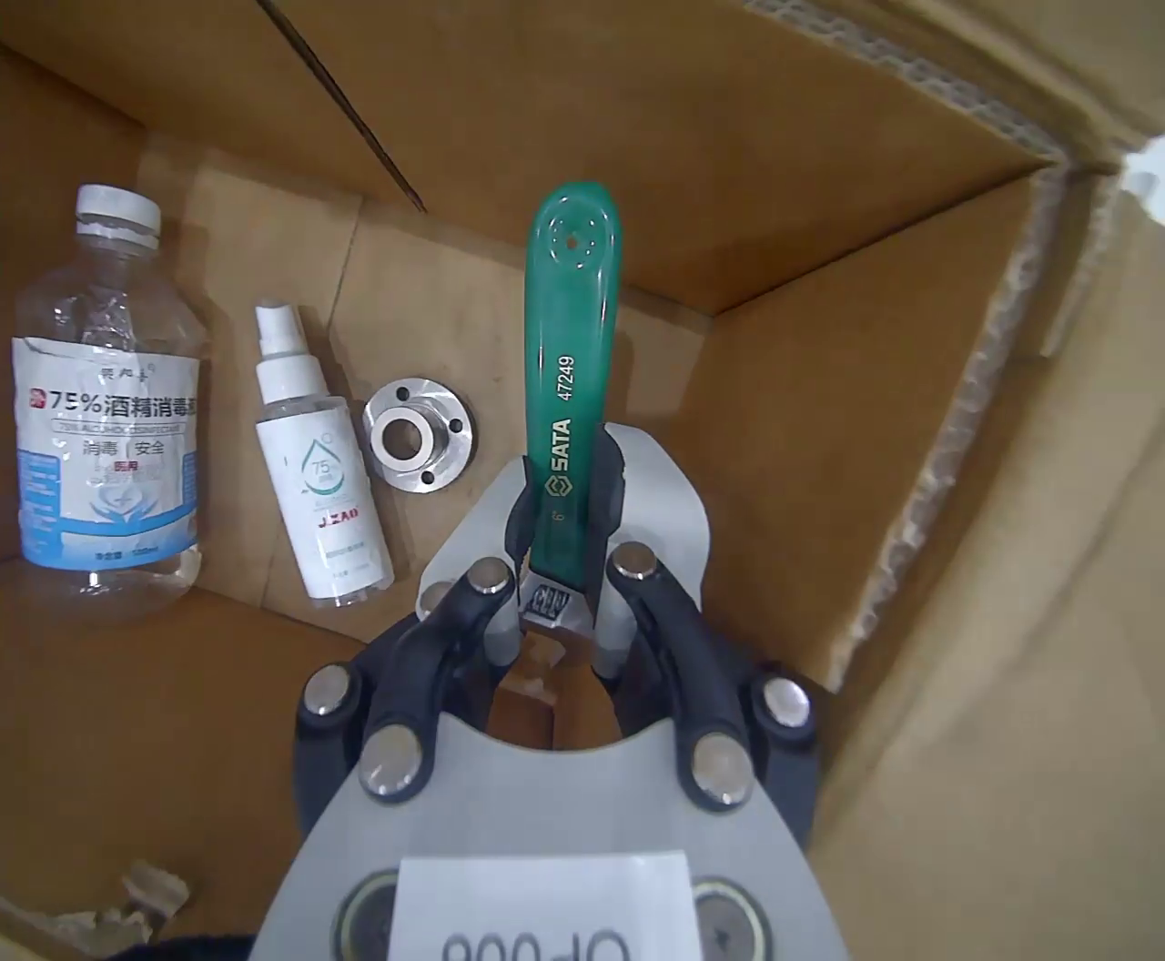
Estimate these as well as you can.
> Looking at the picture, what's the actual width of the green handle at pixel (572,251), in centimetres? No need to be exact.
Maybe 2 centimetres.
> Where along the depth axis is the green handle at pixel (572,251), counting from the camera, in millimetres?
It's roughly 99 millimetres from the lens.
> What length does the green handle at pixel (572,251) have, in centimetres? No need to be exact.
Best guess, 10 centimetres.
